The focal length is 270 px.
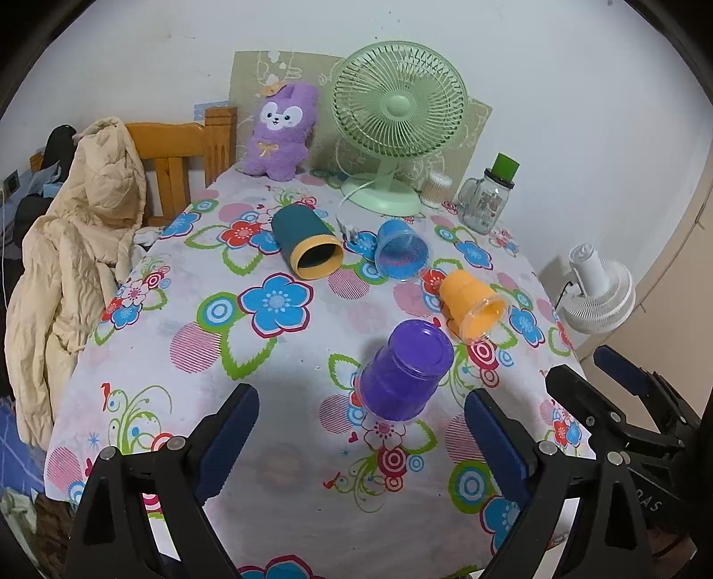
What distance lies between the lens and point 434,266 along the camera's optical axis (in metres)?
0.423

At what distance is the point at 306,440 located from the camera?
0.211 m

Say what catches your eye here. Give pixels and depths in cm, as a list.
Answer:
- purple plush toy (281,132): 43.8 cm
- orange cup (473,307): 28.9 cm
- blue cup (399,256): 39.6 cm
- green lid (505,167): 45.1 cm
- flowered tablecloth (285,365): 25.4 cm
- green desk fan (397,120): 33.7 cm

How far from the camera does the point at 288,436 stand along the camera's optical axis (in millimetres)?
210

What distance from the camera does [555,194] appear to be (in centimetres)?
59.9

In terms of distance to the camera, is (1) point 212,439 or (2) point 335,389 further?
(2) point 335,389

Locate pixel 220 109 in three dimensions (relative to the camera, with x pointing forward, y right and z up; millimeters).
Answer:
(414, -299, 434)

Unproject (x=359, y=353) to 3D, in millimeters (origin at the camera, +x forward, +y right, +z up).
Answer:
(284, 0, -45)

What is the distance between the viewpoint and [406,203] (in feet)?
1.689

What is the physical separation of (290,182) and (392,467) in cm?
53.4

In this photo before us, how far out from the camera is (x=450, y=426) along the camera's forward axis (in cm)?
24.8

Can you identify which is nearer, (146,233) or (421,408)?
(421,408)

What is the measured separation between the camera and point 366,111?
13.19 inches

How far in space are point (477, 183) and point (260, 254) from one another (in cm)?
46.8

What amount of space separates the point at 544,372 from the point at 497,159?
16.71 inches

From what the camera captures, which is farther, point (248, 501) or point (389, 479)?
point (389, 479)

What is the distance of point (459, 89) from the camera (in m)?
0.294

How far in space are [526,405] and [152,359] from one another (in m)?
0.428
